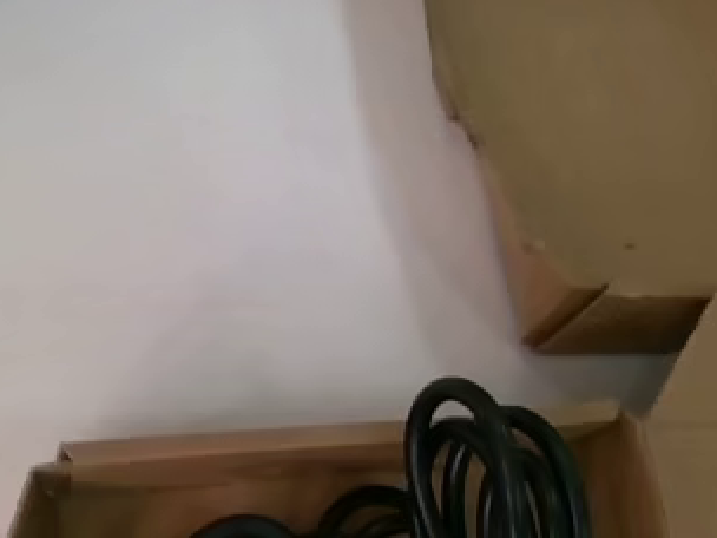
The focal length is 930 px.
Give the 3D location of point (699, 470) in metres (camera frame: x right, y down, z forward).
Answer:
(0.111, 0.066, 0.305)

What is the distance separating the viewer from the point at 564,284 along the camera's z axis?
323 mm

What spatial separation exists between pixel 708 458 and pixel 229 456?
161 millimetres

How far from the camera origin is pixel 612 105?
43.1 cm

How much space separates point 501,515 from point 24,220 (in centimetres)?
19.2

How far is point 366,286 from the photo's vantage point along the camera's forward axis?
0.353 meters

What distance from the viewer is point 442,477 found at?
0.277 meters

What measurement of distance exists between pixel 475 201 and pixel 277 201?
0.277 ft

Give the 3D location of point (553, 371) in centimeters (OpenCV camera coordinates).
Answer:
(7.5, 4.1, 36.4)

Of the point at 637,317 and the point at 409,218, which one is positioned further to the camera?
the point at 409,218

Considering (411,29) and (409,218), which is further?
(411,29)

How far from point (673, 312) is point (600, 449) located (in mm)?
61

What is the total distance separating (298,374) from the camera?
1.077 feet

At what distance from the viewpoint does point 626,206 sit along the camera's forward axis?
407 millimetres

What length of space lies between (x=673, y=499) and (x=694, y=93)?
8.90 inches

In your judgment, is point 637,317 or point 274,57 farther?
point 274,57

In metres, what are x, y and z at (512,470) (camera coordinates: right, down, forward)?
(0.040, 0.052, 0.238)

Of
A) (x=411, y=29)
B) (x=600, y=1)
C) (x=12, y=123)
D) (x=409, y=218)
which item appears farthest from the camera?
(x=600, y=1)

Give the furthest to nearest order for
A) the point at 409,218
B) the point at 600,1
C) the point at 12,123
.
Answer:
the point at 600,1, the point at 409,218, the point at 12,123

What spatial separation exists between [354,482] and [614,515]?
86 mm

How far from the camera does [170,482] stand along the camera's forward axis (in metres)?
0.280

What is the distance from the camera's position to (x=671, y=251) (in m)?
0.405

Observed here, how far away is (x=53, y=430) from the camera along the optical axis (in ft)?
0.955
